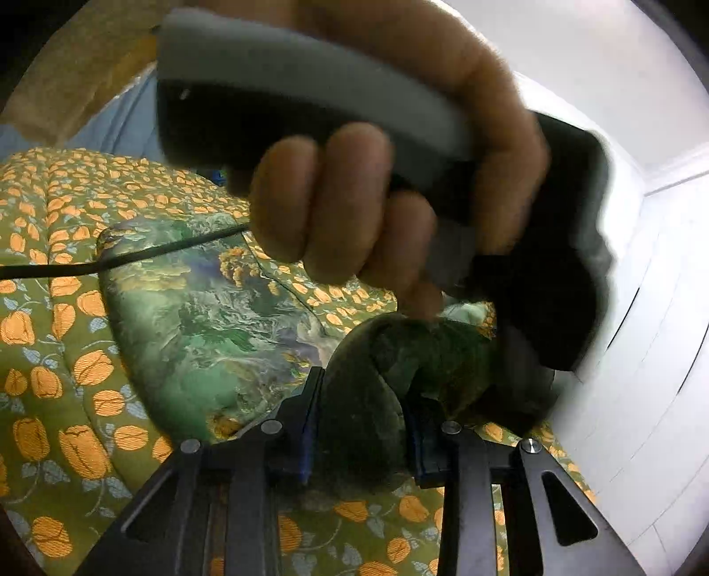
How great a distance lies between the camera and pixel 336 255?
7.6cm

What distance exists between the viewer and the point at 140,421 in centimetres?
14.5

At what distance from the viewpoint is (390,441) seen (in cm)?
9.3

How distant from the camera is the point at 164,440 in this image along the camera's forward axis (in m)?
0.148

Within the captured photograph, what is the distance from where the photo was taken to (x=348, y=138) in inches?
2.32

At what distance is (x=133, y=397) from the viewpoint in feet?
0.499
